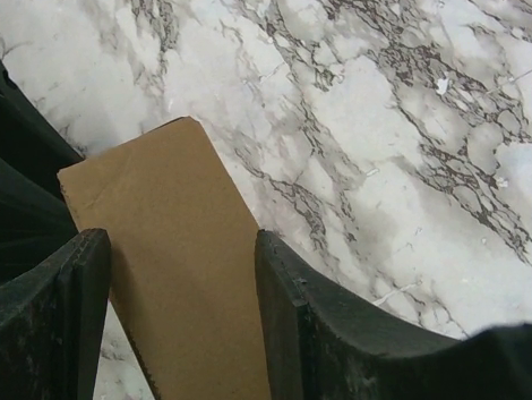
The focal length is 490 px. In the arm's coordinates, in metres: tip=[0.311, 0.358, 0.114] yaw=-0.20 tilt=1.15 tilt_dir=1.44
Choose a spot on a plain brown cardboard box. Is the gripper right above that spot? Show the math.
Plain brown cardboard box: pixel (151, 192)
Going straight down, the gripper lands at: (183, 242)
Error right in the image ~ -0.010 m
Error up in the image ~ 0.016 m
Image right, in the arm's axes = (cos(yaw), sin(yaw)) = (cos(-0.20), sin(-0.20)) = (0.980, -0.199)
Image up, in the arm's axes = (-sin(yaw), cos(yaw)) = (0.199, 0.980)
Move = error right * image right + error up * image up = -0.010 * (0.980, -0.199) + 0.016 * (0.199, 0.980) = (-0.007, 0.018) m
New position = tip + move = (0.311, 0.358) + (-0.007, 0.018) = (0.304, 0.376) m
Distance to move = sqrt((-0.007)**2 + 0.018**2) = 0.019 m
Lined up (within 0.02 m)? 0.019 < 0.02, so yes
